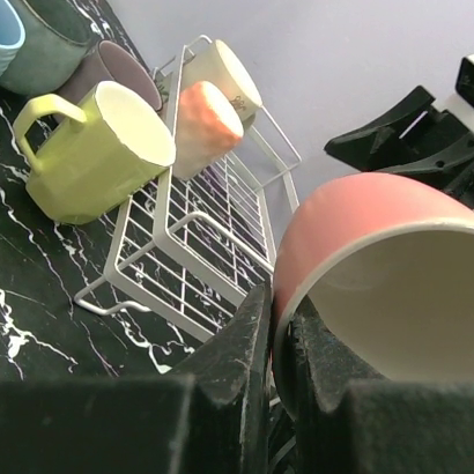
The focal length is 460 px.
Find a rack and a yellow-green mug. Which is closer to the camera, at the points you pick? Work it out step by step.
Rack: at (155, 266), depth ≈ 48.6 cm
Yellow-green mug: at (112, 145), depth ≈ 33.4 cm
Compare the depths: 33.4 < 48.6
Answer: yellow-green mug
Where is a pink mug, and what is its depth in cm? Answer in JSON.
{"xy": [432, 295], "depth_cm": 17.0}
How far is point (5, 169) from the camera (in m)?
0.375
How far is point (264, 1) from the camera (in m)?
0.745
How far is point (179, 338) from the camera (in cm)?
45.9
